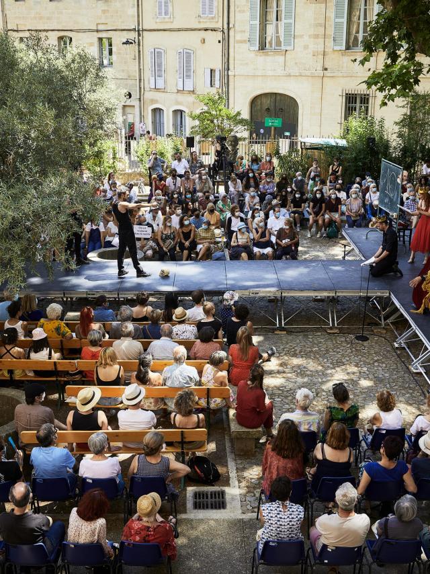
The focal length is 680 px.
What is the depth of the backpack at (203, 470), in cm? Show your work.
Opposite edges: (186, 476), (220, 476)
Real size ≈ 33.9 cm
Size in the image = 220 - 186 = 34 px
Depth = focal length × real size / size in the image = 680 × 33.9 / 34 = 678.0 cm
